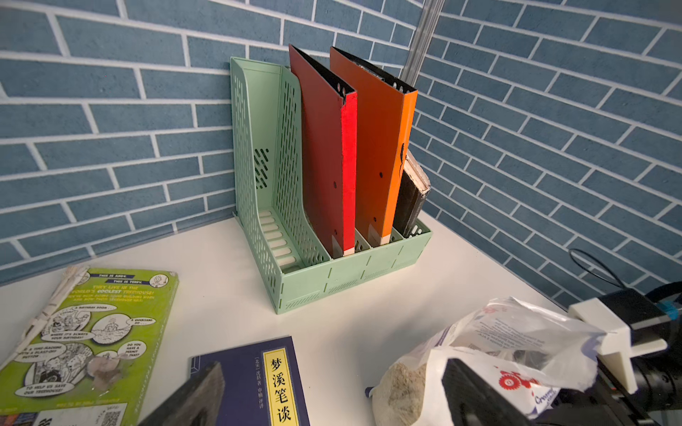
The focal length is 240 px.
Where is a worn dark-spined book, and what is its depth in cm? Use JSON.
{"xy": [415, 184], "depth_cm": 36.0}
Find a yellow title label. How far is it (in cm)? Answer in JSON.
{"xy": [275, 362], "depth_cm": 32.1}
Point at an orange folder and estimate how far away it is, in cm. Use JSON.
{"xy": [387, 98], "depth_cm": 28.8}
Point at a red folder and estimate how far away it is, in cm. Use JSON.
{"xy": [328, 95], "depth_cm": 25.1}
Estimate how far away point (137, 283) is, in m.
0.335
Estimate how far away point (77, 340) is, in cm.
26.7
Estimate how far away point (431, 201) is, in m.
0.755
